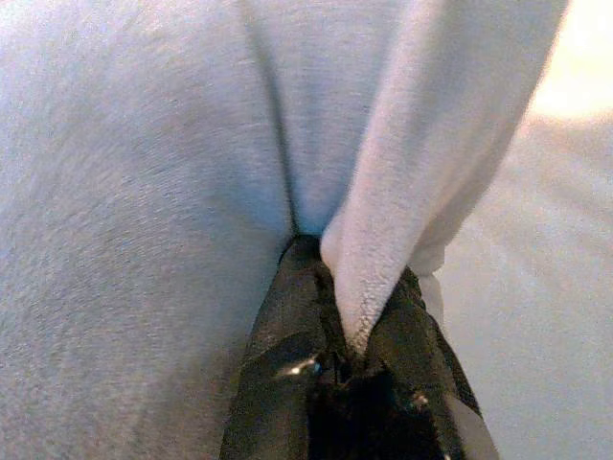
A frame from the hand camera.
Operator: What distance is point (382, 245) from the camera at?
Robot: In this image, the depth of point (382, 245) is roughly 6.3 centimeters.
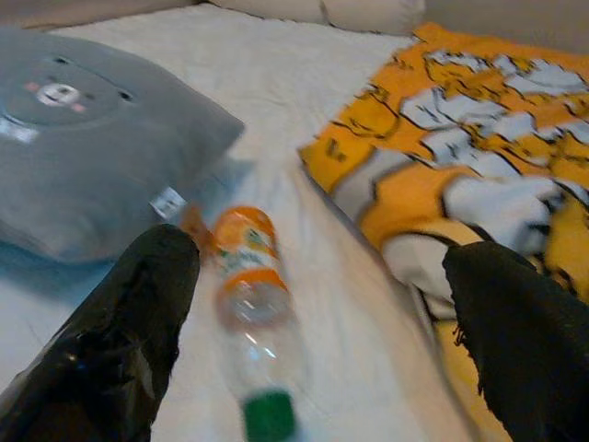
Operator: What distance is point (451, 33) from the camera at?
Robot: In this image, the depth of point (451, 33) is roughly 89.1 centimeters.
